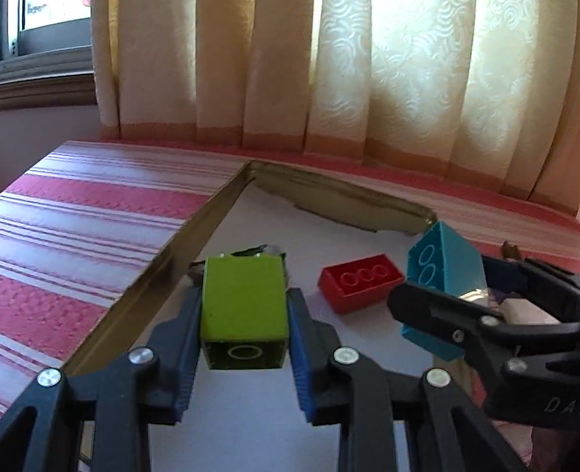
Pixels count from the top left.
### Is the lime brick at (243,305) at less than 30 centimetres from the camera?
yes

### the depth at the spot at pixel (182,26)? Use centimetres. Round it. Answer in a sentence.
Looking through the camera, the spot at pixel (182,26) is about 31 centimetres away.

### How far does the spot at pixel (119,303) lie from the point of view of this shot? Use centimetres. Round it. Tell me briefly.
The depth of the spot at pixel (119,303) is 14 centimetres.

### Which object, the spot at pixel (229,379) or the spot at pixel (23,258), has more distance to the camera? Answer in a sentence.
Between the spot at pixel (229,379) and the spot at pixel (23,258), the one lying at greater depth is the spot at pixel (23,258).

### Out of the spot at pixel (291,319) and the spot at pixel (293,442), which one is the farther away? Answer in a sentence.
Looking at the spot at pixel (291,319) and the spot at pixel (293,442), the one further back is the spot at pixel (293,442).

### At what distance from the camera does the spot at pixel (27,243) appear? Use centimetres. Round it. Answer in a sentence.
The camera is separated from the spot at pixel (27,243) by 21 centimetres.

